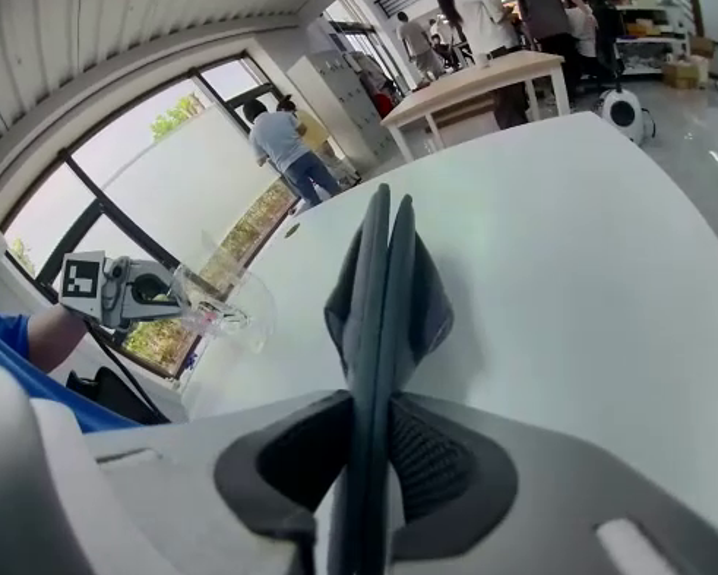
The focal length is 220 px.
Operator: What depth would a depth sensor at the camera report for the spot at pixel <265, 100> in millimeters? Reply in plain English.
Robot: Depth: 2395 millimeters.
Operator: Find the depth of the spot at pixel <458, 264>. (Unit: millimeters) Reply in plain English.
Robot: Roughly 209 millimeters from the viewpoint.
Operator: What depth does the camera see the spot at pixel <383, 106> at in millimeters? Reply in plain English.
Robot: I'd estimate 3373 millimeters.
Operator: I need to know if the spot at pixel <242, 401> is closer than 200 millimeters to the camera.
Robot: Nope.
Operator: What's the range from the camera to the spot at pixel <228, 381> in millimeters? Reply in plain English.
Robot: I'd say 333 millimeters.
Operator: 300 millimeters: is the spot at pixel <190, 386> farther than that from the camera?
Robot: Yep.
